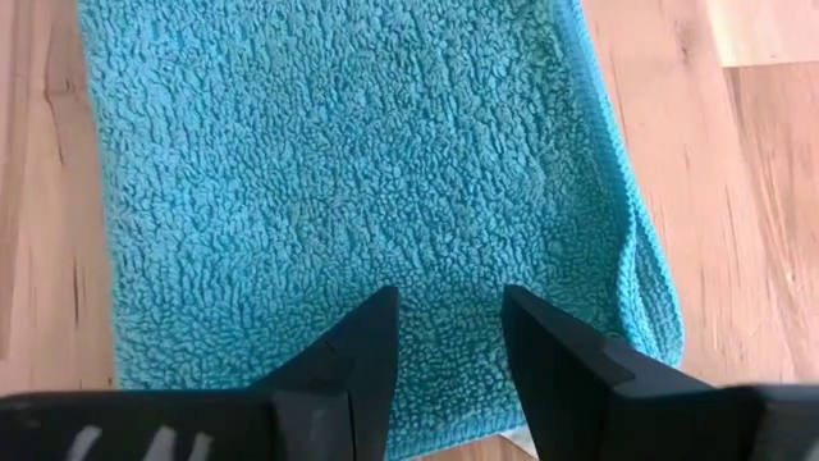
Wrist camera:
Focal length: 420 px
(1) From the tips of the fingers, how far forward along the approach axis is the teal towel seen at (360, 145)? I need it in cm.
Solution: About 2.9 cm.
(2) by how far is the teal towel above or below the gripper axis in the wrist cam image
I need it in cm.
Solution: Looks like 3.6 cm up.
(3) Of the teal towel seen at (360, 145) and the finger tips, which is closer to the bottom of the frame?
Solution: The finger tips are nearer the bottom of the frame than the teal towel seen at (360, 145).
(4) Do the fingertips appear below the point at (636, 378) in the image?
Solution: No.
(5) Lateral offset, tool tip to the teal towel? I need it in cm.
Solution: It comes to 2.6 cm to the left.
